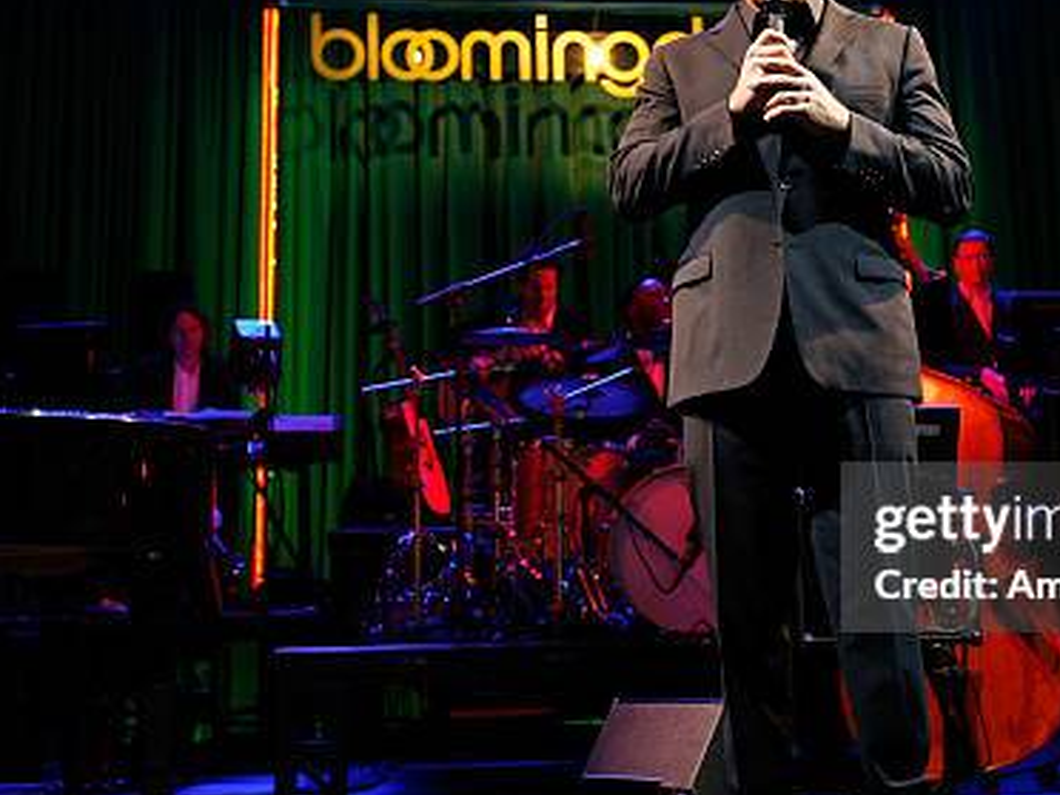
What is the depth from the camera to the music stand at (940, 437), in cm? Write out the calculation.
Edge pixels: (936, 405), (936, 463)
Actual span parallel to the image plane ≈ 15.0 cm
Apparent span = 463 - 405 = 58 px
Focal length ≈ 1710 px
Distance from the camera = focal length * actual span / apparent span = 1710 * 15.0 / 58 = 442.2 cm
